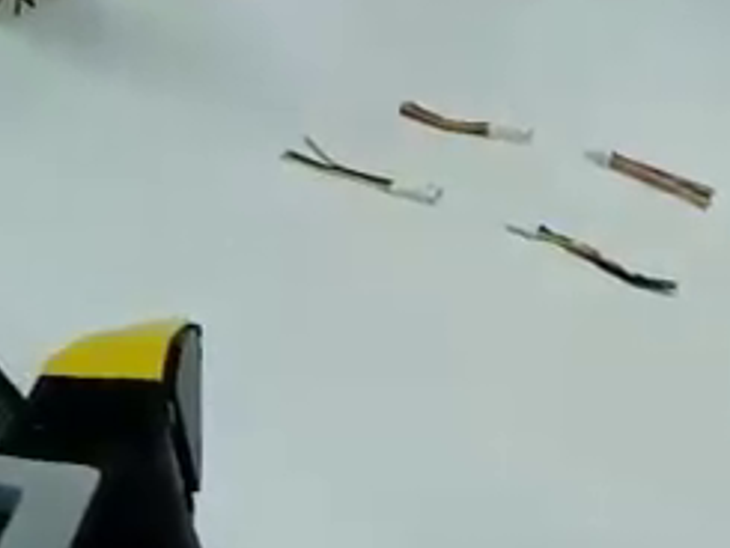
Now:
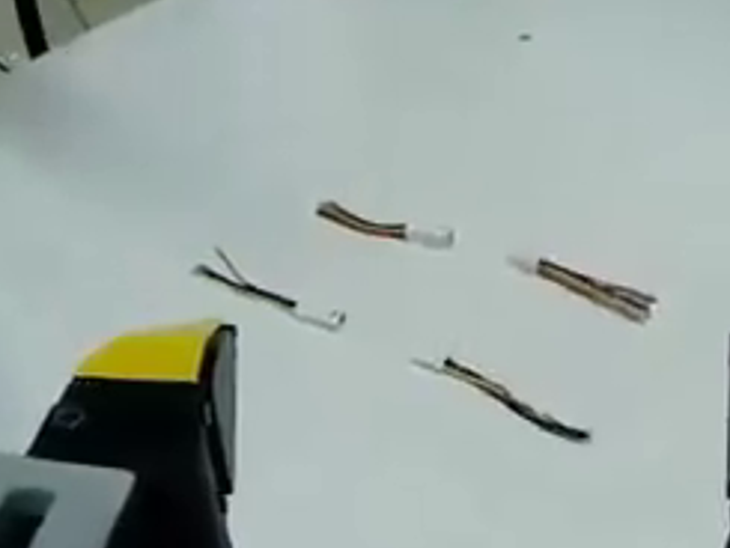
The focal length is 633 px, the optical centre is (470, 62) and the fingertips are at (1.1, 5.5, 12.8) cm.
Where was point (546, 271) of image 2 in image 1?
[619, 163]
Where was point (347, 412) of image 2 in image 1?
[450, 268]
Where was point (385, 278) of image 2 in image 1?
[474, 164]
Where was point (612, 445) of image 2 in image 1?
[694, 298]
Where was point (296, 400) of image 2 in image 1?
[399, 259]
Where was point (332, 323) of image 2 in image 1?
[429, 196]
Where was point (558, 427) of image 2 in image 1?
[646, 281]
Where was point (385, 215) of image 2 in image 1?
[467, 115]
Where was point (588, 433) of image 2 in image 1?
[675, 285]
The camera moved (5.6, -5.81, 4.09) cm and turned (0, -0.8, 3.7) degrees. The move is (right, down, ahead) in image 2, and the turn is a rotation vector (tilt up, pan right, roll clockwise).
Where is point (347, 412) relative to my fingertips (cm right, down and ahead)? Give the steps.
Match in image 1: (450, 268)
Lens distortion: too large to triangulate
Depth by eye ≈ 24.6 cm
Right of the camera ≈ -5.5 cm
Down from the camera ≈ 15.6 cm
From the fingertips = (right, down, depth) − fingertips = (-5.5, 15.6, 24.6) − (1.1, 5.5, 12.8) = (-6.6, 10.1, 11.8) cm
Between the fingers? no
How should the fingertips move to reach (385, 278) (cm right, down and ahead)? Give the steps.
Match in image 1: (474, 164)
Lens distortion: too large to triangulate
Depth by eye ≈ 32.6 cm
Right of the camera ≈ -4.6 cm
Down from the camera ≈ 11.7 cm
From the fingertips = (right, down, depth) − fingertips = (-4.6, 11.7, 32.6) − (1.1, 5.5, 12.8) = (-5.7, 6.2, 19.8) cm
Between the fingers? no
